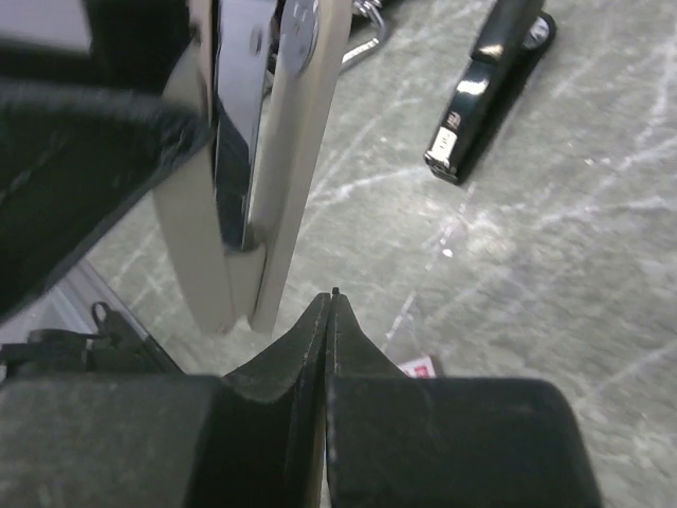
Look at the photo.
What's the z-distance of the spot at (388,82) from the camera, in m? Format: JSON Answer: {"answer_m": 0.403}
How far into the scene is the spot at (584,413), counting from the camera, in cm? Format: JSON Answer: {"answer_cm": 27.2}
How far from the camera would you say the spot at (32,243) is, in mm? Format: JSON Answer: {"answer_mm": 114}
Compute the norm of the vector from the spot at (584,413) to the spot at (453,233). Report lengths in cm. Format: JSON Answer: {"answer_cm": 15.6}
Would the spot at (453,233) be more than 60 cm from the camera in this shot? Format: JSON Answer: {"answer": false}
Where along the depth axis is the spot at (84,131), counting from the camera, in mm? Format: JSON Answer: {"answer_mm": 110}
